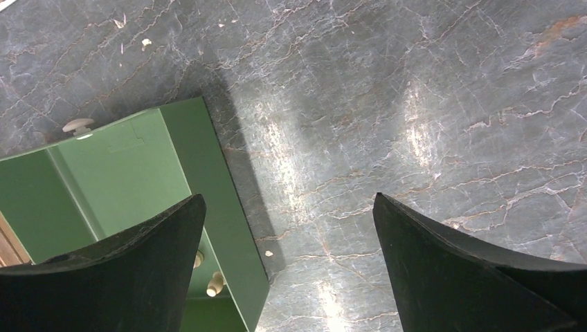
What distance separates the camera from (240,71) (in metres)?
0.222

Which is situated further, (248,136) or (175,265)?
(248,136)

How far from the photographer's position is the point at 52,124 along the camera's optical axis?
10.92 inches

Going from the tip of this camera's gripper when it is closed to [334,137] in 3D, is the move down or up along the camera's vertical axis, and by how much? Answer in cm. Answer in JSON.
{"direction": "up", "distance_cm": 3.9}

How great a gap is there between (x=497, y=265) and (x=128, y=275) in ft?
0.293

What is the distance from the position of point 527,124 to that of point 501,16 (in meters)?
0.070

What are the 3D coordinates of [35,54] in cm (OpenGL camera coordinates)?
(-22.1, 9.7, -25.5)

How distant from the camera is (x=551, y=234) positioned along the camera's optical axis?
0.215m

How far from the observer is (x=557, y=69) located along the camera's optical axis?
18.0 cm

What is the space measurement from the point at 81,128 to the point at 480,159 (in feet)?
0.964

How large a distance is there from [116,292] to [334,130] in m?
0.176

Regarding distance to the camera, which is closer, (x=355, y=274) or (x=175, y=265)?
(x=175, y=265)

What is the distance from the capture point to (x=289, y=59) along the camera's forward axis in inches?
8.34

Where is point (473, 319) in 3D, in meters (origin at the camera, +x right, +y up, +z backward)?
(0.043, -0.036, -0.070)

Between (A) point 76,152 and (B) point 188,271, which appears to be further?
(A) point 76,152

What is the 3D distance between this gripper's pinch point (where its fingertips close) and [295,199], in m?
0.101

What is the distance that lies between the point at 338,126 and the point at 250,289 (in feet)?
0.492

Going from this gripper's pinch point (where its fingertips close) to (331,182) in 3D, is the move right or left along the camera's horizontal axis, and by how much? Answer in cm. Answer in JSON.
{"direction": "right", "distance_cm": 3.4}

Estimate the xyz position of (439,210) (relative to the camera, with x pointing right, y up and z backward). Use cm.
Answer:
(11.2, -3.4, -22.6)

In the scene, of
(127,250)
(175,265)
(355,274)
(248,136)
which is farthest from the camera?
(355,274)

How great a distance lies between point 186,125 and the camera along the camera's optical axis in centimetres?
20.4

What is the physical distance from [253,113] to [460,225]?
18.1cm

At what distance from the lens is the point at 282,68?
215mm

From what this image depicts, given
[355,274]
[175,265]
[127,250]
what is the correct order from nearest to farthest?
1. [127,250]
2. [175,265]
3. [355,274]

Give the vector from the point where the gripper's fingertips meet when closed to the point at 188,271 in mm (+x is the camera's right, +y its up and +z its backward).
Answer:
(-41, -26, 25)

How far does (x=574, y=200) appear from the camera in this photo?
20.3 cm

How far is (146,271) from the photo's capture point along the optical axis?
0.089m
